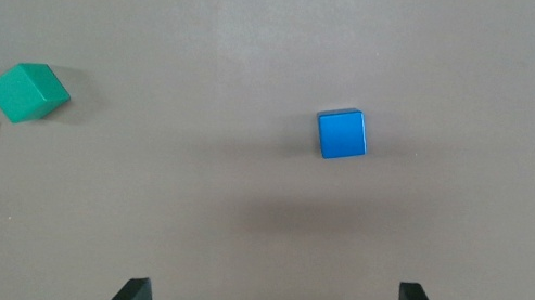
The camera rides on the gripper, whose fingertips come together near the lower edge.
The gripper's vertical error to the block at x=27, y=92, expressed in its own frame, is 7.5 centimetres up.
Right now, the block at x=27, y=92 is 42.5 centimetres from the gripper tips.
